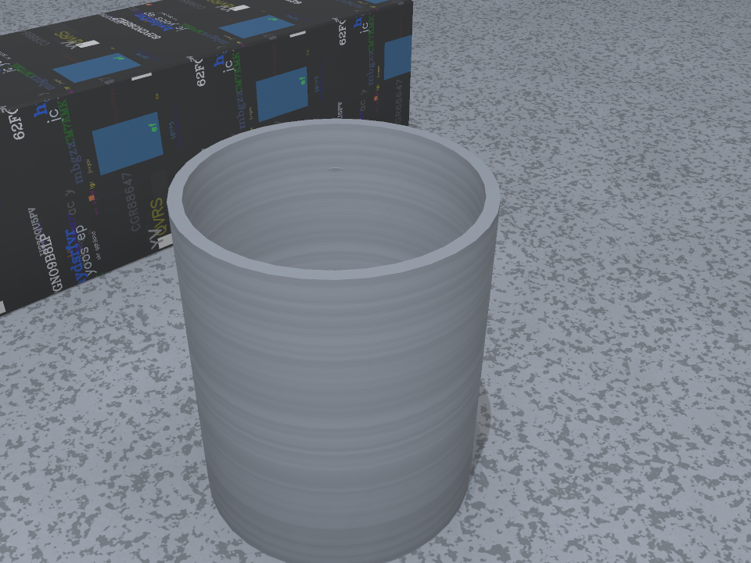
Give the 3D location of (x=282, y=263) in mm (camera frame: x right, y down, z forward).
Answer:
(-24, -5, 218)

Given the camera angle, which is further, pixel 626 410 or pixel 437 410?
pixel 626 410

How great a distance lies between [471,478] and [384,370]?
0.069m

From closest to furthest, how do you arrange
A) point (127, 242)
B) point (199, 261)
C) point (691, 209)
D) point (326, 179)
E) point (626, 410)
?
point (199, 261) < point (326, 179) < point (626, 410) < point (127, 242) < point (691, 209)

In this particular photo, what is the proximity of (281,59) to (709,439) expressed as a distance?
19.2 centimetres

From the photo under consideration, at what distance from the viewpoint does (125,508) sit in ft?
0.679

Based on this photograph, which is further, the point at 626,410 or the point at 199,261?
the point at 626,410

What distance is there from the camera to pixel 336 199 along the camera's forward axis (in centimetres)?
21.2

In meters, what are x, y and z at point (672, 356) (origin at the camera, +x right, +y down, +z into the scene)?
(0.092, 0.023, 0.258)

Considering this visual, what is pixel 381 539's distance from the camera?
18.9cm

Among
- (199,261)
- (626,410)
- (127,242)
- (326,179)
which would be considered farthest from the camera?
(127,242)

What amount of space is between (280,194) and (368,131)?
0.027 meters

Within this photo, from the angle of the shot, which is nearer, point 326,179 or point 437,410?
point 437,410

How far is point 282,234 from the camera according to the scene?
0.214m

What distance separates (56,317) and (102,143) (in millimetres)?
58

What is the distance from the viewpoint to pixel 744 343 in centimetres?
26.3

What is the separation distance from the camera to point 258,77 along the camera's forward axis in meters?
0.300

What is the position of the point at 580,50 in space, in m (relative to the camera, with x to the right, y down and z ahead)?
(0.119, -0.135, 0.485)

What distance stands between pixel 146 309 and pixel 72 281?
30 millimetres

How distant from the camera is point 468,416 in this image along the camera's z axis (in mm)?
190

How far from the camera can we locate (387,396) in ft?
0.540

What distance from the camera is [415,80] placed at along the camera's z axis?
443 millimetres

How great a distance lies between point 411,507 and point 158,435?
3.11 inches
